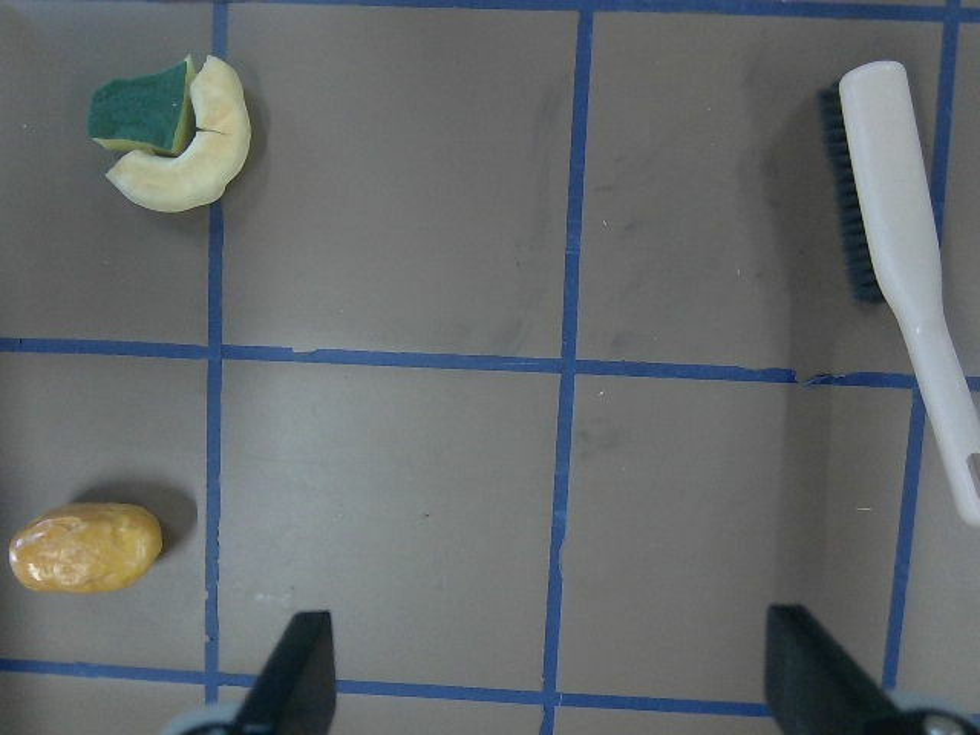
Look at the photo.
how far ahead of the gripper tips is the sponge at 141,114 along its axis
=> 12.2 inches
What's the left-right and up-down distance between where the gripper is pointing and the sponge at 141,114?
=> left: 9.3 inches, up: 7.6 inches
